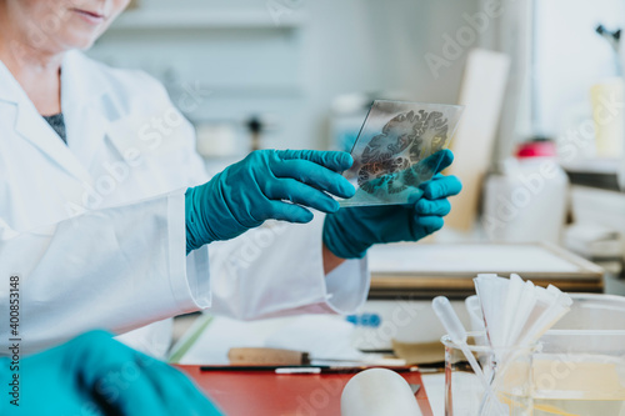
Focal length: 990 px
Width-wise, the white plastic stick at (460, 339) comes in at 1.2 centimetres.
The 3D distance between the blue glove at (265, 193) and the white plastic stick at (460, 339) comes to 24.2 centimetres.
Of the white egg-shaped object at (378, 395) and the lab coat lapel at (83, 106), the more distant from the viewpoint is the lab coat lapel.
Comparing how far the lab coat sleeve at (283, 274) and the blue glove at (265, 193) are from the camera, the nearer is the blue glove.
